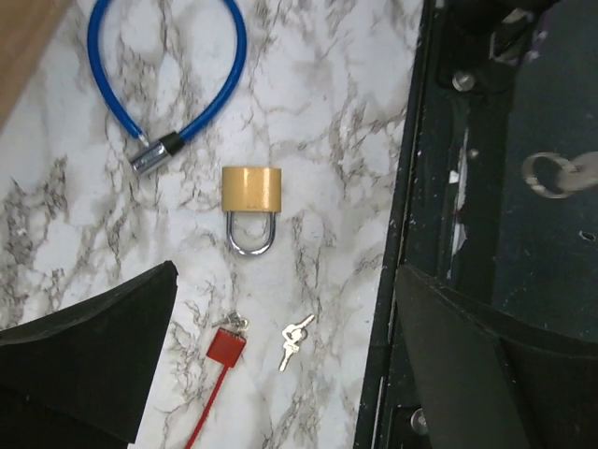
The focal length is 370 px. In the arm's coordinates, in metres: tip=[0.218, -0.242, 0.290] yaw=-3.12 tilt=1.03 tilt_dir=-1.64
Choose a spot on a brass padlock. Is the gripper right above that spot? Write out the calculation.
Brass padlock: pixel (252, 189)
Going straight down, the gripper lands at: (259, 279)
Offset right in the image ≈ -0.010 m
Offset up in the image ≈ 0.099 m
Image right, in the arm's axes = (cos(yaw), sin(yaw)) = (cos(-3.12), sin(-3.12)) = (-1.000, -0.022)
Image up, in the arm's axes = (-sin(yaw), cos(yaw)) = (0.022, -1.000)
Move = offset right × image right + offset up × image up = -0.010 × (-1.000, -0.022) + 0.099 × (0.022, -1.000) = (0.012, -0.099) m
Goal = tip + move = (0.218, -0.242) + (0.012, -0.099) = (0.230, -0.341) m
Distance to move = √(0.012² + (-0.099)²) = 0.100 m
Lined up (within 0.02 m)? 0.100 ≥ 0.02, so no
